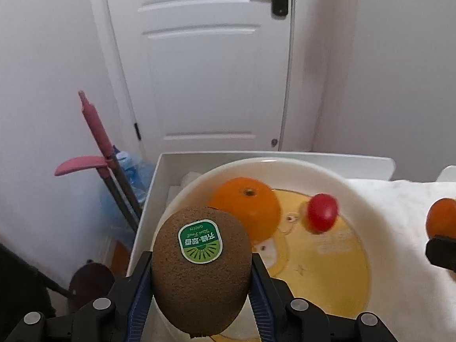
After a 180-degree roll of the camera about its lens axis, is the small red fruit at pixel (322, 210) pictured to the right or left of the large orange at pixel (245, 198)? Format: JSON
Answer:
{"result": "left"}
If the kiwi is nudged a bit to the right in the camera view, does the horizontal gap between it and the small red fruit at pixel (322, 210) shrink? Format: JSON
Answer:
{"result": "yes"}
Someone says the small red fruit at pixel (322, 210) is nearer to the camera than the kiwi. Are they right? Format: JSON
Answer:
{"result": "no"}
